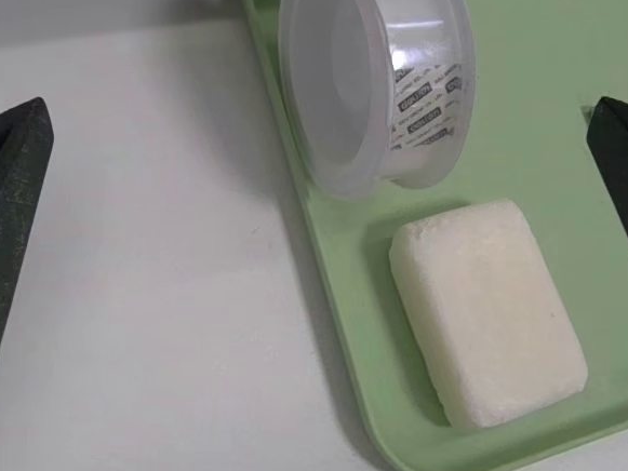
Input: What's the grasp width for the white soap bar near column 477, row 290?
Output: ~6.2 centimeters
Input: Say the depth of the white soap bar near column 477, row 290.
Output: ~28.4 centimeters
